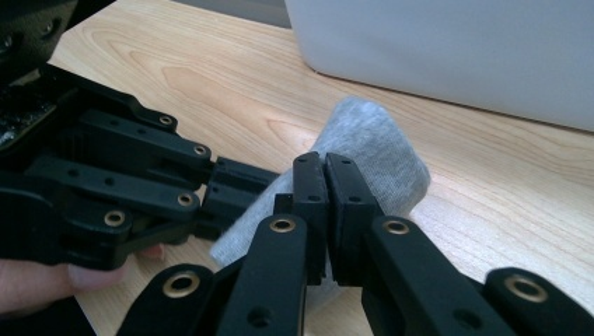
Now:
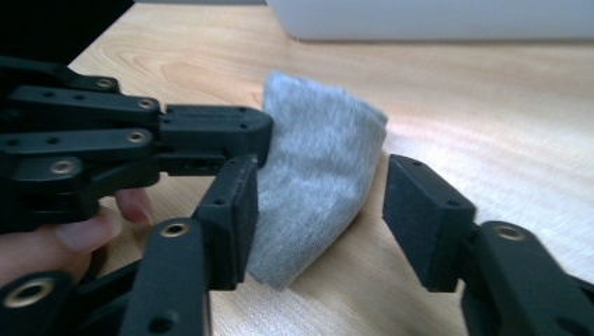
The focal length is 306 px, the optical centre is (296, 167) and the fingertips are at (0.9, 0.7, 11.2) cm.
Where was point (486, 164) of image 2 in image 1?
[501, 234]
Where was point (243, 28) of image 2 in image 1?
[256, 46]
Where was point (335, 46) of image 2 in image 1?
[355, 87]
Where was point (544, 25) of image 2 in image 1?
[556, 112]
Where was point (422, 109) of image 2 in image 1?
[440, 169]
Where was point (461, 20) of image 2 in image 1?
[484, 92]
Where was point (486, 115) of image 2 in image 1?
[500, 186]
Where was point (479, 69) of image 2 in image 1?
[494, 139]
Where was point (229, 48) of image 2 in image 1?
[240, 64]
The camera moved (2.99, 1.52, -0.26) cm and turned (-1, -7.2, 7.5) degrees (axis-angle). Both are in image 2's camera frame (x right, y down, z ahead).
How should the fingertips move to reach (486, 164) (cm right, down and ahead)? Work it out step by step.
Match in image 1: (501, 234)
Lens distortion: small
With the camera's turn undone = (501, 234) rotated by (1, 7.2, -7.5) degrees = (569, 202)
Shift in x = 569 - 486 = 83 px
Pixels from centre = 569 - 296 = 273 px
Depth = (focal length · move right - pixels from centre · move ahead) / shift = (306 · 2.99 - 273 · (-0.26)) / 83 = (914.94 - (-70.98)) / 83 = 985.92 / 83 = 11.9 cm
Right of the camera = (x - centre x) · depth / focal length = (486 - 296) · 11.9 / 306 = 7.4 cm
Down from the camera = (y - centre y) · depth / focal length = (164 - 167) · 11.9 / 306 = -0.1 cm
Offset = (right, down, depth) - fingertips = (7.4, -0.1, 11.9) - (0.9, 0.7, 11.2) = (6.5, -0.8, 0.7) cm
Would the fingertips close on that exact spot? no
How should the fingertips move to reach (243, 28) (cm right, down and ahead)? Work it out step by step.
Match in image 1: (256, 46)
Lens distortion: small
With the camera's turn undone = (256, 46) rotated by (1, 7.2, -7.5) degrees = (279, 45)
Shift in x = 279 - 243 = 36 px
Pixels from centre = 279 - 296 = -17 px
Depth = (focal length · move right - pixels from centre · move ahead) / shift = (306 · 2.99 - (-17) · (-0.26)) / 36 = (914.94 - 4.42) / 36 = 910.52 / 36 = 25.3 cm
Right of the camera ≈ -4.5 cm
Down from the camera ≈ -11.6 cm
Offset = (right, down, depth) - fingertips = (-4.5, -11.6, 25.3) - (0.9, 0.7, 11.2) = (-5.4, -12.3, 14.1) cm
Would the fingertips close on that exact spot? no
